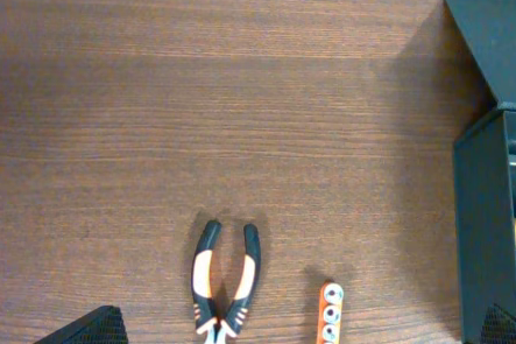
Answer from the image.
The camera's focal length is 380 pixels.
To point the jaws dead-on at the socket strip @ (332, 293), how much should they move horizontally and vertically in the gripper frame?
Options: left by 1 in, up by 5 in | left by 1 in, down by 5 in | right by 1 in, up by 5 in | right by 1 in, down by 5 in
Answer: right by 1 in, down by 5 in
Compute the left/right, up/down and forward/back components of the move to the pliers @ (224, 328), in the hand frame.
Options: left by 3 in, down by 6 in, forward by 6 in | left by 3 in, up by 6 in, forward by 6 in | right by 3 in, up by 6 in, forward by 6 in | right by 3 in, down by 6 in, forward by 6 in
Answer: left by 3 in, down by 6 in, forward by 6 in
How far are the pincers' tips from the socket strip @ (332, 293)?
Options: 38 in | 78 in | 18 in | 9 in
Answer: 9 in
